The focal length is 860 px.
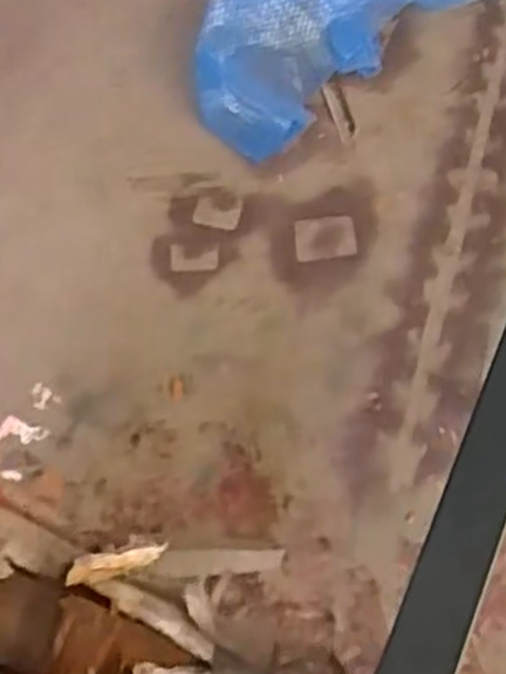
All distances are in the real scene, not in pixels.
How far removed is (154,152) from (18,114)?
0.988 feet

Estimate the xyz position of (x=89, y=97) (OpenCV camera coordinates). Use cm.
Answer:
(-31.8, -46.5, 167.5)

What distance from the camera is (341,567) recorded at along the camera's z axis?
1.26 m

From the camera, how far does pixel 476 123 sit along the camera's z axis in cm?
153.7

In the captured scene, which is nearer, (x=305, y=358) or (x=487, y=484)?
(x=487, y=484)

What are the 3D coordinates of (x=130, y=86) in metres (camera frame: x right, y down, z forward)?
(-0.244, -0.498, 1.702)

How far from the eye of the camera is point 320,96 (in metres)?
1.58

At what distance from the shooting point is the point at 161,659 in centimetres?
55.0

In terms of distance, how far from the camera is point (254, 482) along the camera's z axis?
4.339 ft

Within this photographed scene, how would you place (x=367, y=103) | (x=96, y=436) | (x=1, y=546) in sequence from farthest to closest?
(x=367, y=103), (x=96, y=436), (x=1, y=546)

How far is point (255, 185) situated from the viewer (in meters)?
1.53

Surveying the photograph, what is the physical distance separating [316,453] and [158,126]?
687 millimetres

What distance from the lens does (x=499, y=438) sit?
505 millimetres

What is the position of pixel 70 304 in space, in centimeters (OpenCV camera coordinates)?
(-30.2, -5.7, 148.1)

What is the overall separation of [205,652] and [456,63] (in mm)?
1352

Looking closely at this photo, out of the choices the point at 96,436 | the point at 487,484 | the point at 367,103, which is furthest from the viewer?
the point at 367,103

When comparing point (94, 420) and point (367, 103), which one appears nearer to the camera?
point (94, 420)

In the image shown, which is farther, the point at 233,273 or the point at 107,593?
the point at 233,273

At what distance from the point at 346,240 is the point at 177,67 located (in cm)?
51.6

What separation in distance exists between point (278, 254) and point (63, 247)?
369mm

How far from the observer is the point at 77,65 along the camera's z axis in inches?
67.82

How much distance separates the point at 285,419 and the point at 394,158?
51.6cm

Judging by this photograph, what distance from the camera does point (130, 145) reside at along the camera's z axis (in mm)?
1593
